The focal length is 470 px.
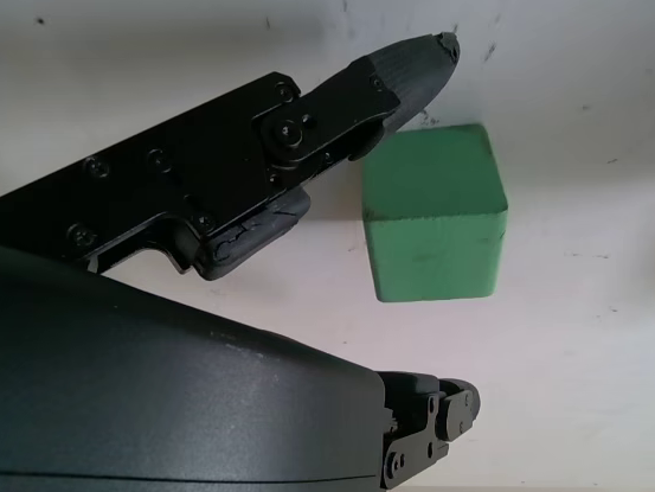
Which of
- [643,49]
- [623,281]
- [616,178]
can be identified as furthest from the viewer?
[623,281]

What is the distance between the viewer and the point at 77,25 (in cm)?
16.0

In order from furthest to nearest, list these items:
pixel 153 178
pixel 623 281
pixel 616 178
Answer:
pixel 623 281 → pixel 616 178 → pixel 153 178

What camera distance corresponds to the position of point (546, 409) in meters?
0.38

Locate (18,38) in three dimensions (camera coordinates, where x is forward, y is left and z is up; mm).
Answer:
(165, 106, 71)

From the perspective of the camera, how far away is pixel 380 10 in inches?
5.80

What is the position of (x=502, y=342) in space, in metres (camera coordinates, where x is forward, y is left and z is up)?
(0.298, -0.115, -0.063)

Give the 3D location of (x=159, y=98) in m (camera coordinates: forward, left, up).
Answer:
(0.180, 0.064, 0.055)

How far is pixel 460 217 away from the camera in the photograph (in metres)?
0.15

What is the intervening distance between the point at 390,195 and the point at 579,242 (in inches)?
4.76

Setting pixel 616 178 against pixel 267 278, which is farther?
pixel 267 278

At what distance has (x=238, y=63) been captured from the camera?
16.6 cm

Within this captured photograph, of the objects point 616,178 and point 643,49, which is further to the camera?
point 616,178

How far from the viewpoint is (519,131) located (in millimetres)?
175

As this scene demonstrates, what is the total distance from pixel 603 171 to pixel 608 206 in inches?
0.89

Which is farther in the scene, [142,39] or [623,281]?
[623,281]

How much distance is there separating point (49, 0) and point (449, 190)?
0.14m

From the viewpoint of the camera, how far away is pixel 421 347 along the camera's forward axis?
12.26 inches

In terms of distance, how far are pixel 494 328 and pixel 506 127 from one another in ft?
0.50

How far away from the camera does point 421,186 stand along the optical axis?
0.16 m

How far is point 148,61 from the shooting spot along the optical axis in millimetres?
168

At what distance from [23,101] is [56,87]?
17mm

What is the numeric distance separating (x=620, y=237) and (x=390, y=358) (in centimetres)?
16.8
